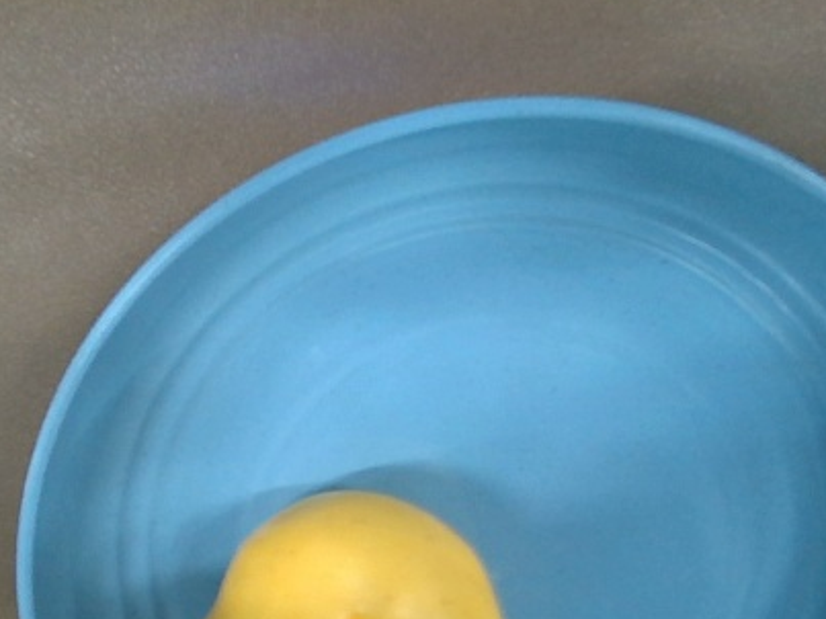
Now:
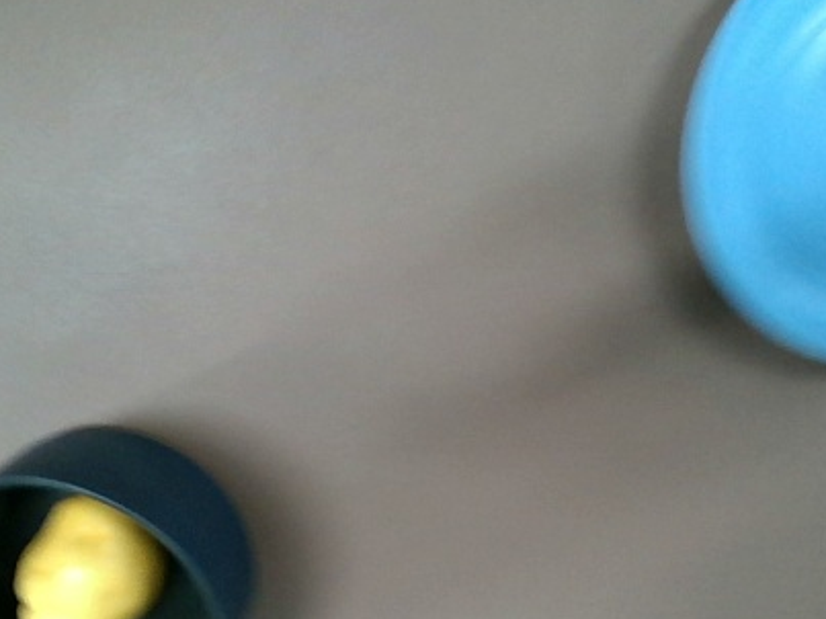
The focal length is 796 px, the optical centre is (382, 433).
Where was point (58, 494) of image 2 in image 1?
out of view
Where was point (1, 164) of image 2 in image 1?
out of view
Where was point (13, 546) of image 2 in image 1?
out of view
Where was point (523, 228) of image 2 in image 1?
out of view
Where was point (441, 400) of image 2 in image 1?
out of view
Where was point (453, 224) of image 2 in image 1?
out of view
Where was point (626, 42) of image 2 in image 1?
out of view
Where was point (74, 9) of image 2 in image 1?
out of view
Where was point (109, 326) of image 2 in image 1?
out of view
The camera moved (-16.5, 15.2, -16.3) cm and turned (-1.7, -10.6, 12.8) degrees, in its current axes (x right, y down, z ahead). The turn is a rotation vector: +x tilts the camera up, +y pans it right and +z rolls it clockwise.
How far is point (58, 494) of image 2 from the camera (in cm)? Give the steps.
Match in image 1: out of view, so can't triangulate
Depth ≈ 41.8 cm
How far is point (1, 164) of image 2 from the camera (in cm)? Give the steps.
Match in image 1: out of view, so can't triangulate
Depth ≈ 38.2 cm
